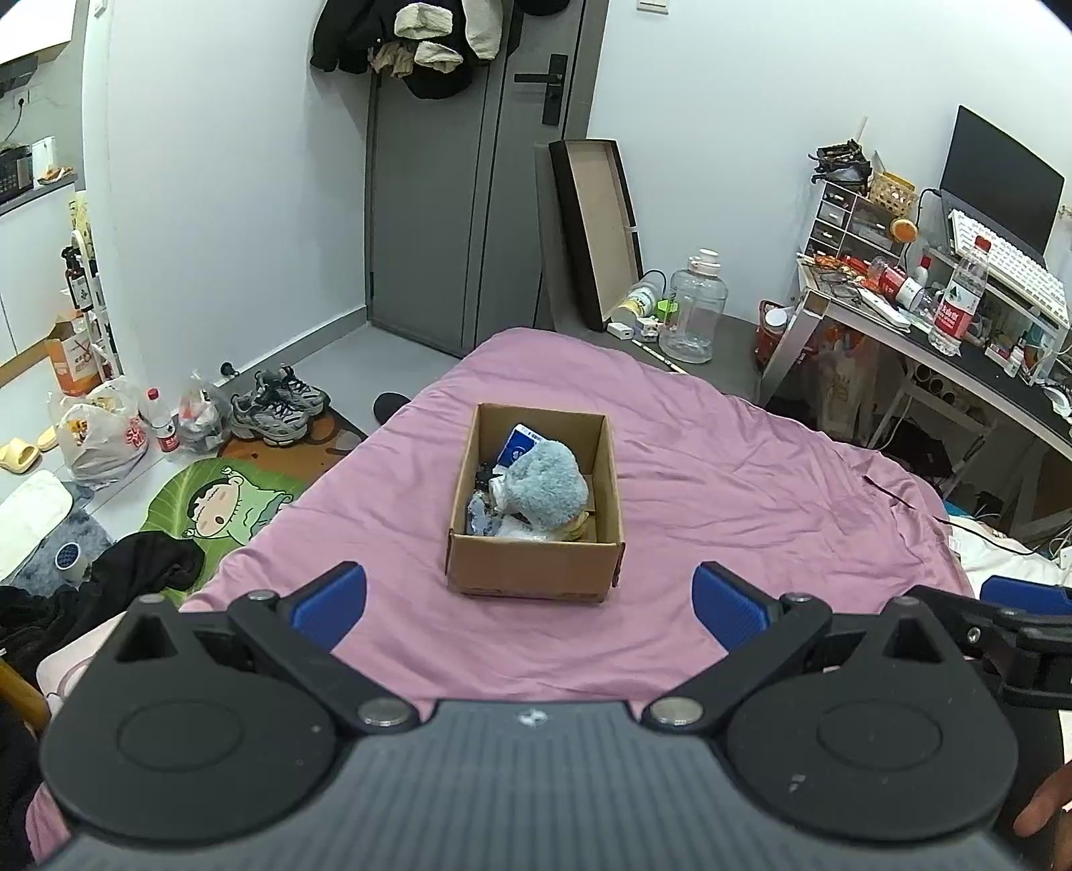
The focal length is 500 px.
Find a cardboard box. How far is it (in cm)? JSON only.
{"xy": [582, 569], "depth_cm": 43.8}
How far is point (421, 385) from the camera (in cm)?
155.5
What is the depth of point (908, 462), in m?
0.983
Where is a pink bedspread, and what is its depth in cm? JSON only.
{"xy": [720, 479], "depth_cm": 64.0}
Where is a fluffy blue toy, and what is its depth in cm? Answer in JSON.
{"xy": [545, 485], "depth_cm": 47.5}
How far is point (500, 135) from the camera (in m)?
1.222
